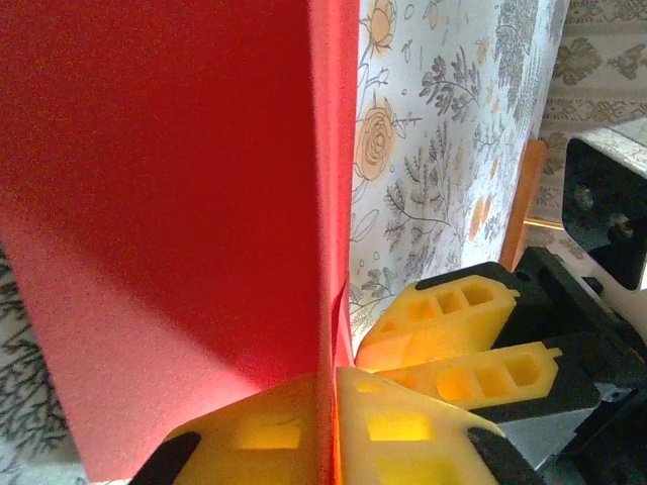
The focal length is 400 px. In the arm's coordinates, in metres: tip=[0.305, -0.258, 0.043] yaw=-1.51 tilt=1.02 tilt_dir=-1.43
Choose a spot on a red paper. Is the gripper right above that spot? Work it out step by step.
Red paper: at (176, 143)
Spot straight below the gripper: (260, 356)
Error right in the image ≈ -0.017 m
Error up in the image ≈ 0.057 m
Image right, in the arm's axes = (cos(yaw), sin(yaw)) = (cos(-1.51), sin(-1.51)) = (0.061, -0.998)
Image up, in the arm's axes = (-sin(yaw), cos(yaw)) = (0.998, 0.061)
Move = error right × image right + error up × image up = -0.017 × (0.061, -0.998) + 0.057 × (0.998, 0.061) = (0.056, 0.020) m
Target = tip + move = (0.305, -0.258) + (0.056, 0.020) = (0.361, -0.238) m
Length of the move = √(0.056² + 0.020²) = 0.059 m
Lined up (within 0.02 m)? 0.059 ≥ 0.02, so no
